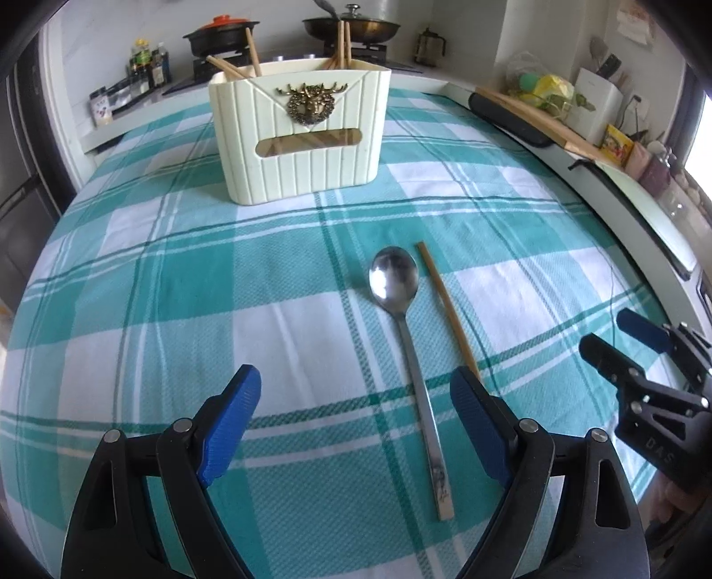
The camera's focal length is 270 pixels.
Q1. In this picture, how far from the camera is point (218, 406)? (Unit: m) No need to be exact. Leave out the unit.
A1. 0.08

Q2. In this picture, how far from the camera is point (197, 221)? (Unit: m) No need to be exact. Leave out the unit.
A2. 0.23

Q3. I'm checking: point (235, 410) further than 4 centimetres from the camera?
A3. Yes

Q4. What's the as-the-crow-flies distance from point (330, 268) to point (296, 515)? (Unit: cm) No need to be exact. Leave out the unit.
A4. 17

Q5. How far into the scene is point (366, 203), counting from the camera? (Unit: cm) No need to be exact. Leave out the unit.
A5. 26

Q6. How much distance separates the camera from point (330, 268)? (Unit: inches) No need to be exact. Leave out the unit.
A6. 8

